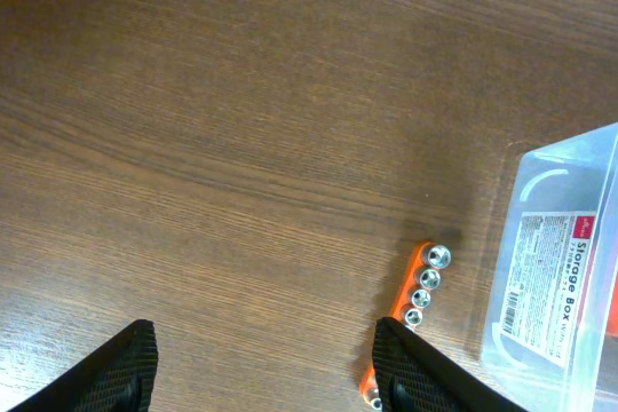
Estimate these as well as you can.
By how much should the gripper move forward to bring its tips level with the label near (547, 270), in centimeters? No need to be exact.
12 cm
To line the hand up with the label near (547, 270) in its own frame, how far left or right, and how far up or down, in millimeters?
180 mm right, then 68 mm down
